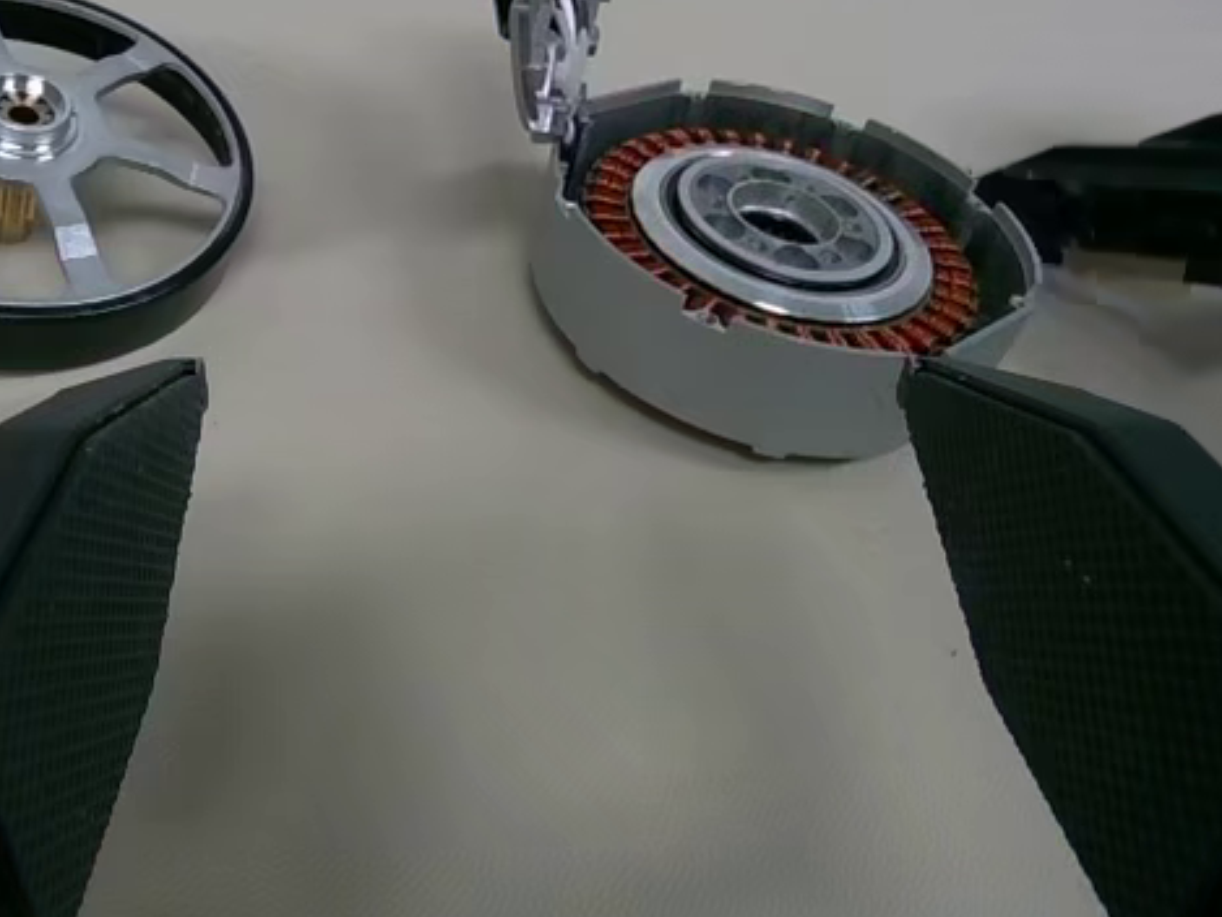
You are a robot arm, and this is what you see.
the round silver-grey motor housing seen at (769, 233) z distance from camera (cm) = 20
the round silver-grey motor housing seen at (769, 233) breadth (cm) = 9
